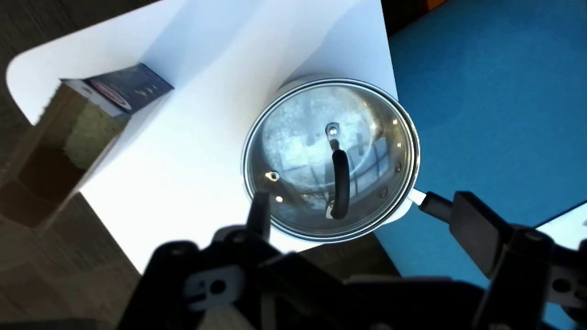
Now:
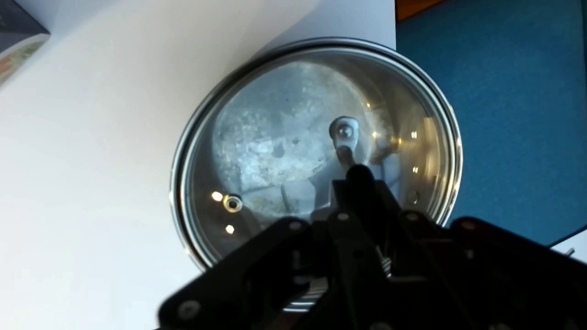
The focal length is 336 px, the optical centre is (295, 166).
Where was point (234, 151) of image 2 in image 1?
[277, 146]
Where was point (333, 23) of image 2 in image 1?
[335, 53]
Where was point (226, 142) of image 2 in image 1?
[272, 140]
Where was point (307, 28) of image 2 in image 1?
[317, 59]
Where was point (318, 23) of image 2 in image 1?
[325, 55]
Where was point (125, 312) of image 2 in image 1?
hidden
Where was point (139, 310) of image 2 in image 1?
hidden
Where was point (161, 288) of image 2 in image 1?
hidden
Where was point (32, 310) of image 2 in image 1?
hidden
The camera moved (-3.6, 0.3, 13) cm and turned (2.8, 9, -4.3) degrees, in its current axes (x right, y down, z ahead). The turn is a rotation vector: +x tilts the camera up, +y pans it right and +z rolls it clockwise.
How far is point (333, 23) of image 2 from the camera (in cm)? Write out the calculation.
Same point in image 1: (335, 53)
Lens distortion: small
Without the rotation = (335, 53) rotated by (-2.8, -9, 4.3) degrees = (289, 73)
Disparity in y = 73 − 23 = 50 px
Pixels from centre = 73 − 166 = -93 px
Depth = (focal length × move down − pixels from centre × move ahead) ÷ disparity = (336 × 0.3 − (-93) × 13) ÷ 50 = (100.8 − (-1209)) ÷ 50 = 1309.8 ÷ 50 = 26.2 cm
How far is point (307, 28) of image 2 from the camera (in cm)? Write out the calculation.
Same point in image 1: (317, 59)
Lens distortion: small
Without the rotation = (317, 59) rotated by (-2.8, -9, 4.3) degrees = (271, 77)
Disparity in y = 77 − 28 = 49 px
Pixels from centre = 77 − 166 = -89 px
Depth = (focal length × move down − pixels from centre × move ahead) ÷ disparity = (336 × 0.3 − (-89) × 13) ÷ 49 = (100.8 − (-1157)) ÷ 49 = 1257.8 ÷ 49 = 25.7 cm
